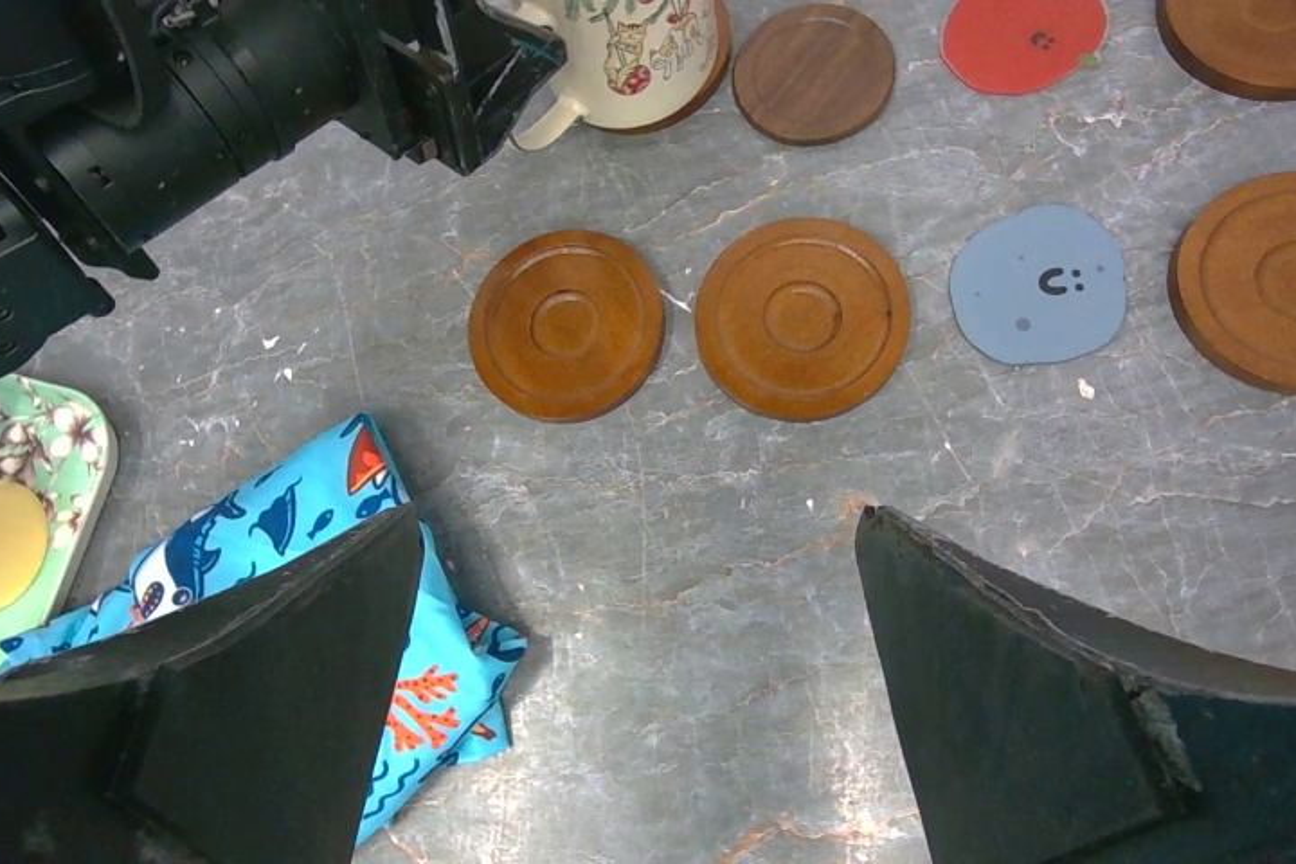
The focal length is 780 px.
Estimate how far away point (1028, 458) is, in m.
0.373
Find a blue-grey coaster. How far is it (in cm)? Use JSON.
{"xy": [1037, 274], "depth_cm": 39.0}
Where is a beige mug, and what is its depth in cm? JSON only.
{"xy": [639, 67], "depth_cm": 39.4}
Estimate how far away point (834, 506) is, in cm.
38.5
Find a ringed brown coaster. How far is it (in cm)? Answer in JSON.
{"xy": [1291, 260], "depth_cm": 36.3}
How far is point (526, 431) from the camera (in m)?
0.424
